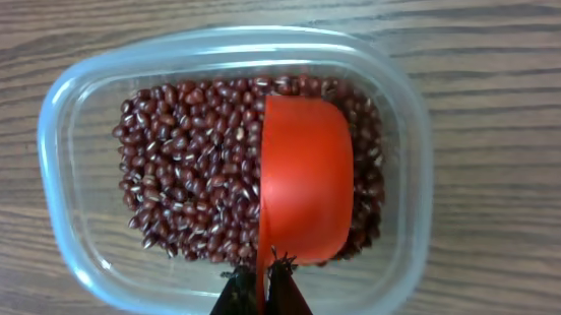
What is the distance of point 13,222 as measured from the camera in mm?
239

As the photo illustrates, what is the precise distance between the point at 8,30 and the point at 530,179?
12.81 inches

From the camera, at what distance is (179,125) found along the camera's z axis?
0.158 metres

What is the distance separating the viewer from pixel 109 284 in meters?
0.147

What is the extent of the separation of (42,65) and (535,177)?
30.0 centimetres

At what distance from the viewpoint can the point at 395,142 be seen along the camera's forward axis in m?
0.179

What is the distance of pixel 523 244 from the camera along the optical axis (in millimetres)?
182

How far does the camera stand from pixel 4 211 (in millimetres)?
239

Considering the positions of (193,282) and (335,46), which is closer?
(335,46)

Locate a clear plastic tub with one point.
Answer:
(60, 165)

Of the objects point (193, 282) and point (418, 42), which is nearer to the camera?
point (418, 42)

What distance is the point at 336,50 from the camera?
176 mm

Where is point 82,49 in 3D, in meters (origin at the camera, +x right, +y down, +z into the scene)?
(-0.125, -0.069, 0.204)

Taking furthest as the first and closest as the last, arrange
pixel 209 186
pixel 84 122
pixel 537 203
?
pixel 84 122 → pixel 537 203 → pixel 209 186

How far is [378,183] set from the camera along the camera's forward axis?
0.156 m

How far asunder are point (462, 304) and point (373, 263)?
5.6 centimetres

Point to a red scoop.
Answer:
(303, 186)

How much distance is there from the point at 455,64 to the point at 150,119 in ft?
0.513

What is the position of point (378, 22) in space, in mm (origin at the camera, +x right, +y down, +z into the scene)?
(51, -70, 174)
